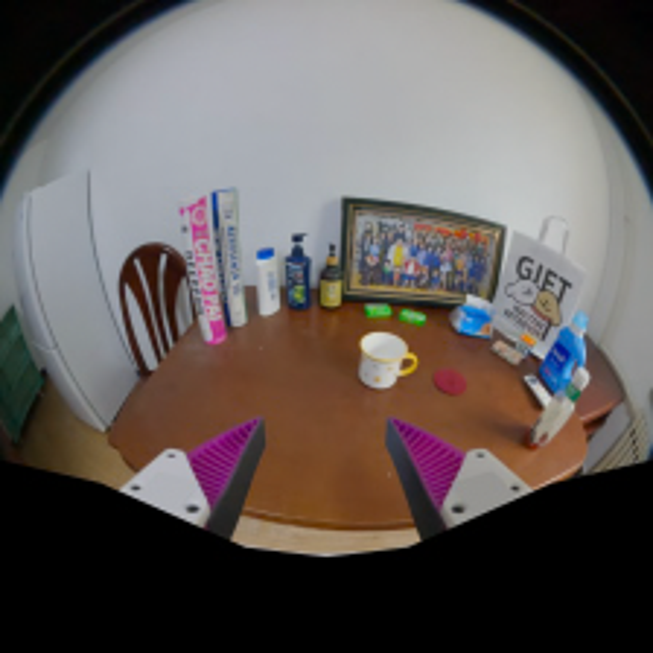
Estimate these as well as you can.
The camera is 41 cm above the table.
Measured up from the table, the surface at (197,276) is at 20 cm.
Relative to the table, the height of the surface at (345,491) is 0 cm.
